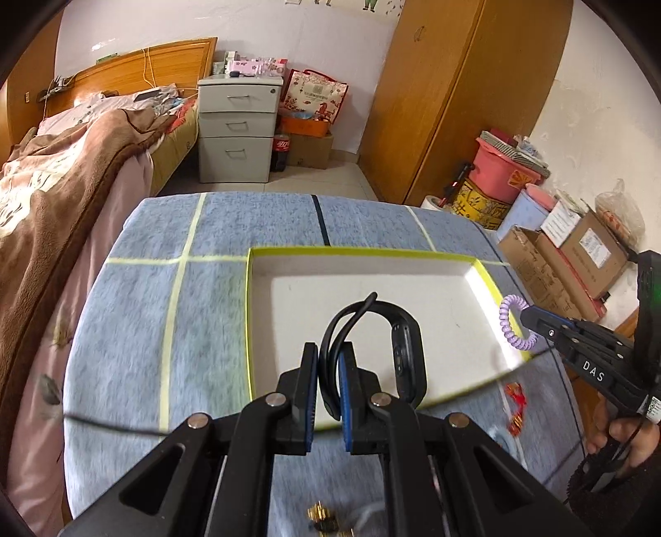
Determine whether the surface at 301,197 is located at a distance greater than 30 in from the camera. No
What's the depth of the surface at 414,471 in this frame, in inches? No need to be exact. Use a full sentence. Seen from the camera, the surface at 414,471 lies at a depth of 2 in.
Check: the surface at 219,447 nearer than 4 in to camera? Yes
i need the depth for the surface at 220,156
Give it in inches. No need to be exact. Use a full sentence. The depth of the surface at 220,156 is 43 in.
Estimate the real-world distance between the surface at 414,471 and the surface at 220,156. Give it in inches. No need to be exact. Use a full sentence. The surface at 414,471 and the surface at 220,156 sit about 54 in from each other.
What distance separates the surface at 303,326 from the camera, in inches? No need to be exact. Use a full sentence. Relative to the camera, the surface at 303,326 sits at a depth of 8 in.
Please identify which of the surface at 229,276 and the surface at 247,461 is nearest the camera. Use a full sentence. Of the surface at 229,276 and the surface at 247,461, the shallower in depth is the surface at 247,461.
